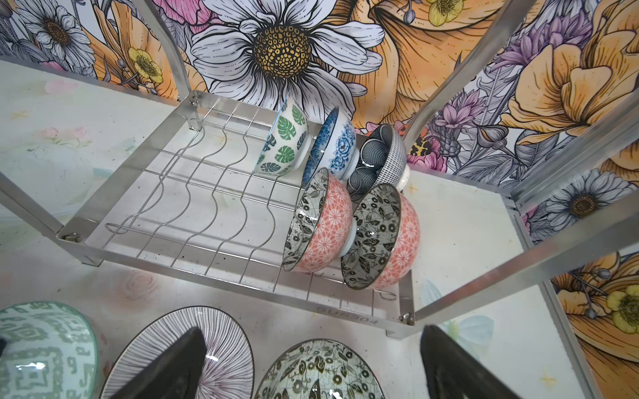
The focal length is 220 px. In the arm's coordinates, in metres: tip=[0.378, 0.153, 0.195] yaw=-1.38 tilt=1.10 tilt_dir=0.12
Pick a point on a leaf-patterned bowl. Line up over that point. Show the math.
Leaf-patterned bowl: pixel (287, 144)
Spot straight below the gripper: (290, 362)
Error right in the image ≈ -0.018 m
Error up in the image ≈ 0.217 m
Image right, in the arm's axes = (cos(yaw), sin(yaw)) = (cos(-1.38), sin(-1.38)) = (0.190, -0.982)
Image up, in the arm's axes = (-sin(yaw), cos(yaw)) = (0.982, 0.190)
Move = error right × image right + error up × image up = -0.018 × (0.190, -0.982) + 0.217 × (0.982, 0.190) = (0.210, 0.059) m
New position = tip + move = (0.378, 0.153) + (0.210, 0.059) = (0.588, 0.212) m
Length of the move = √(0.210² + 0.059²) = 0.218 m
Already lined up (within 0.02 m)? 0.218 ≥ 0.02, so no
